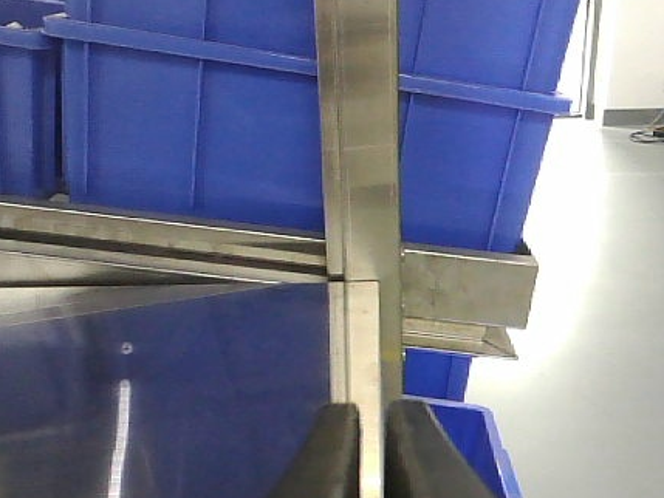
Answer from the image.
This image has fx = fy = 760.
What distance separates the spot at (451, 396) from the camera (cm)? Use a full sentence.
Looking through the camera, the spot at (451, 396) is about 136.7 cm away.
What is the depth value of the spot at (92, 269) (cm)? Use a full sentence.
From the look of it, the spot at (92, 269) is 69.0 cm from the camera.
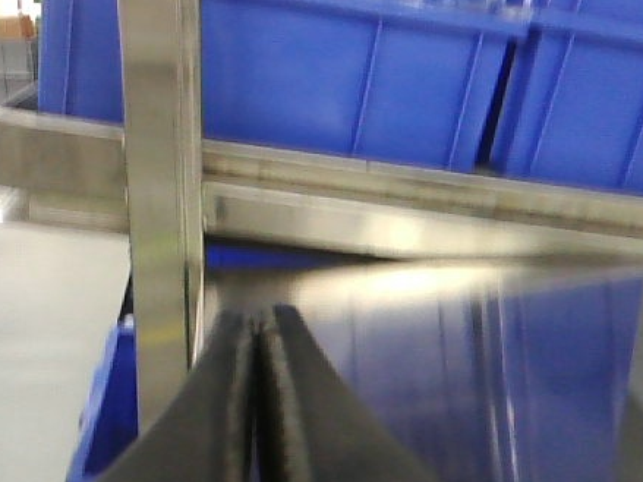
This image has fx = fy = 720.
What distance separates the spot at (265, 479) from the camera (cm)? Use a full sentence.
Looking through the camera, the spot at (265, 479) is about 11.7 cm away.
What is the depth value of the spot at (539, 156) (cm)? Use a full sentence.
From the look of it, the spot at (539, 156) is 75.6 cm from the camera.
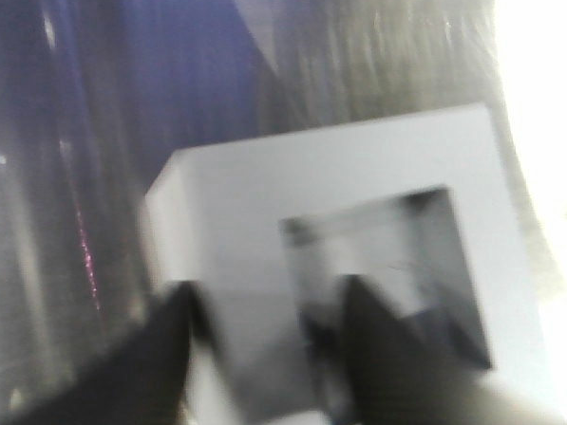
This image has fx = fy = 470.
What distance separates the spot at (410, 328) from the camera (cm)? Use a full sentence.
Looking through the camera, the spot at (410, 328) is about 9.4 cm away.
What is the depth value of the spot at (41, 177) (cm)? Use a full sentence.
From the look of it, the spot at (41, 177) is 16.9 cm from the camera.
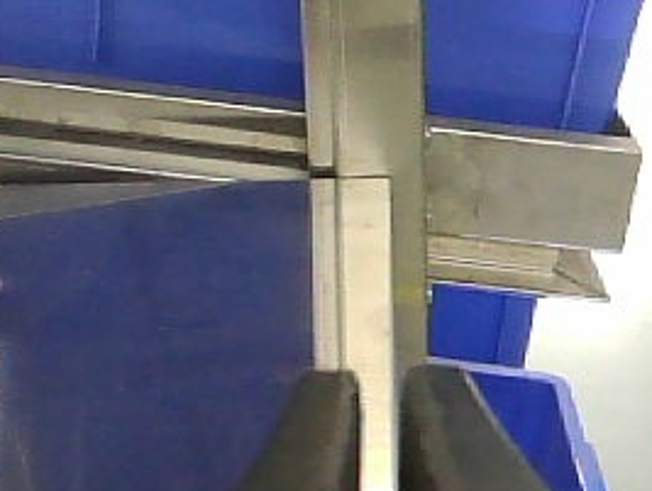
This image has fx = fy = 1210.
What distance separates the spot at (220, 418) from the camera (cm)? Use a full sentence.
Looking through the camera, the spot at (220, 418) is about 44.4 cm away.
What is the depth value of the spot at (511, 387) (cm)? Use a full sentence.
From the look of it, the spot at (511, 387) is 129.0 cm from the camera.
